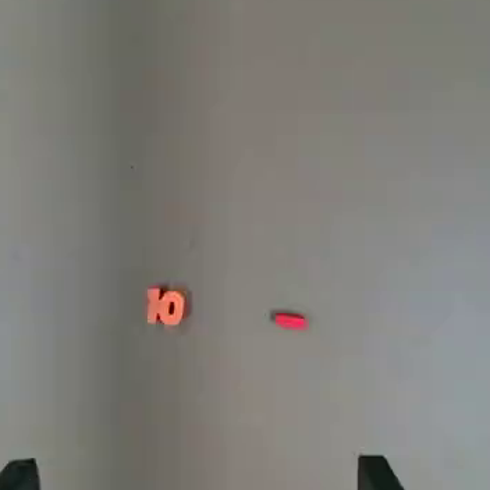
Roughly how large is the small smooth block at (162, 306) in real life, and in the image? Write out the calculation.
Real size: about 3.9 cm
Edge pixels: (148, 306), (184, 306)
Size in the image = 184 - 148 = 36 px
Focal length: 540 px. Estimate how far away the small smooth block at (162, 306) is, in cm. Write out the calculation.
Depth = focal length * real size / size in the image = 540 * 3.9 / 36 = 58.5 cm
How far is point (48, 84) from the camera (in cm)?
55.3
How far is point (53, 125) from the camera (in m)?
0.559
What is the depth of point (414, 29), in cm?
54.5
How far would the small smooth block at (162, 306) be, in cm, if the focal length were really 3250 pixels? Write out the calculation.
Depth = focal length * real size / size in the image = 3250 * 3.9 / 36 = 352.1 cm
